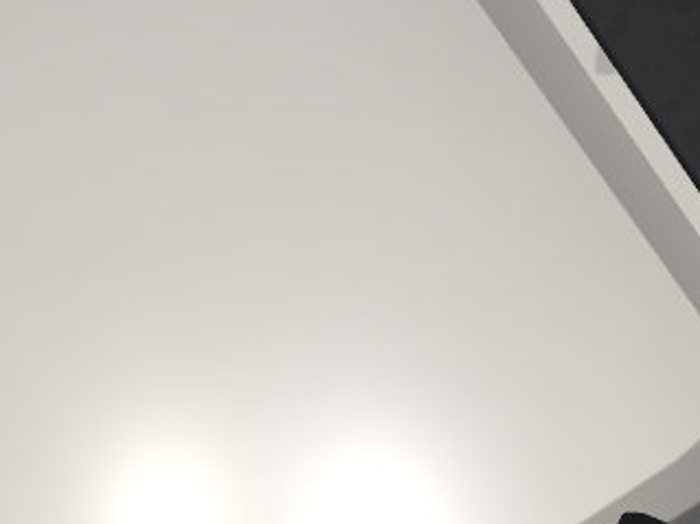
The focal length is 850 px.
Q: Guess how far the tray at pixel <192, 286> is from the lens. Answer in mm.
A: 245
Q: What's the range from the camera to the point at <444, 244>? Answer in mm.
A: 254
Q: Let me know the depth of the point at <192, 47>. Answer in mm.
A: 224
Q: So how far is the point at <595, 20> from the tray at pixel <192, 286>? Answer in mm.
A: 133
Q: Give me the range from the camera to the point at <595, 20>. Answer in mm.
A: 244
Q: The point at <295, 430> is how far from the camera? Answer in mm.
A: 265
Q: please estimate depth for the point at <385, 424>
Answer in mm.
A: 269
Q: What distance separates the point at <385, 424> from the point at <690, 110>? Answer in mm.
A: 126
